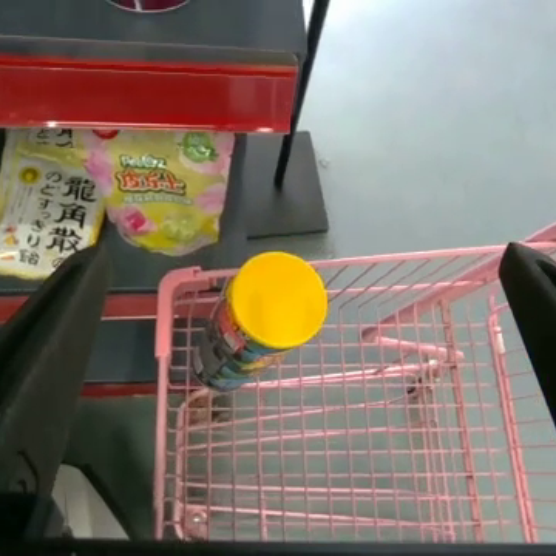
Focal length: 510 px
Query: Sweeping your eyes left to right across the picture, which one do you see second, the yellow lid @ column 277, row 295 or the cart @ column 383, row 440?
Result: the cart
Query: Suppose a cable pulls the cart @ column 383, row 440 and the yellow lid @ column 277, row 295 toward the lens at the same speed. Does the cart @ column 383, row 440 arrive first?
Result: no
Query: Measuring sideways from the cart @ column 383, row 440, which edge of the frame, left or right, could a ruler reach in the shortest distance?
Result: right
